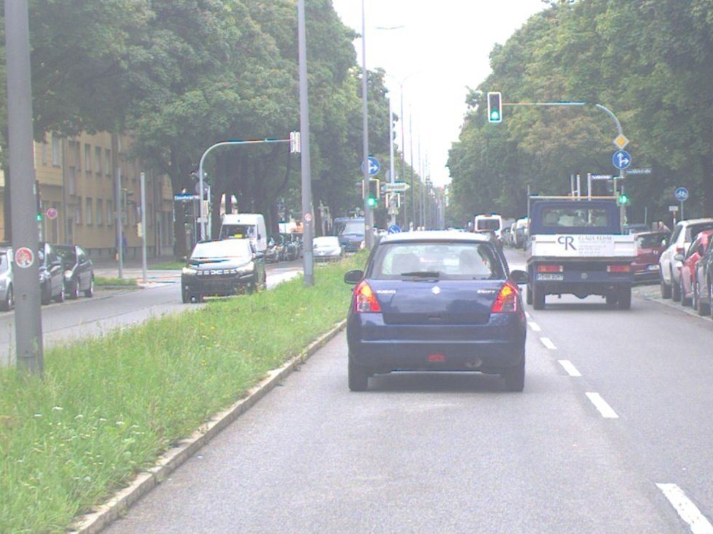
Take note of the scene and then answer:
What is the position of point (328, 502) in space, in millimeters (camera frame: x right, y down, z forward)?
(-155, 1303, 13987)

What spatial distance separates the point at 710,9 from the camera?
45462 millimetres

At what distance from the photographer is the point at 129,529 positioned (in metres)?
12.5

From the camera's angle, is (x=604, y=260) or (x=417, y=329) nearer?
(x=417, y=329)

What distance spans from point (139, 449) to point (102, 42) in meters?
62.0

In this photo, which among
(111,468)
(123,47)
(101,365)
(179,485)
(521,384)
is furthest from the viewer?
(123,47)

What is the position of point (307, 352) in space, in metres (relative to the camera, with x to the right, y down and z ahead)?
(-0.52, 0.90, 26.72)

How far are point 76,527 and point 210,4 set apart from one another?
2380 inches

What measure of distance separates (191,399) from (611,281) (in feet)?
110

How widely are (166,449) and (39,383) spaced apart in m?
1.37

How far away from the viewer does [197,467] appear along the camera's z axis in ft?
51.0

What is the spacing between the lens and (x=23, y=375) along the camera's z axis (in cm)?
1594

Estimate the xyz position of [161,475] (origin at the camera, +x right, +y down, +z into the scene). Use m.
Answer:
(-1.11, 1.19, 14.41)

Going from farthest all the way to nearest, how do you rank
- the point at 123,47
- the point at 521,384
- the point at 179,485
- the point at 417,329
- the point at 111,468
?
the point at 123,47
the point at 521,384
the point at 417,329
the point at 179,485
the point at 111,468

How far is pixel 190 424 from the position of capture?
16.4 meters

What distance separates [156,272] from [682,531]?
66994 mm

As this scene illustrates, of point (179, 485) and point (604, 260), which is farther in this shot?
point (604, 260)

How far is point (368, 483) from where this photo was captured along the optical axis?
1507cm

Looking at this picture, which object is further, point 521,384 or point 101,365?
point 521,384

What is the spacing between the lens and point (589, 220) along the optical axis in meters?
50.2

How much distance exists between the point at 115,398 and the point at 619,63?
56.0 metres

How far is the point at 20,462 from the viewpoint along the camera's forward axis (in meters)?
12.3

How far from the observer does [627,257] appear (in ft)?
153
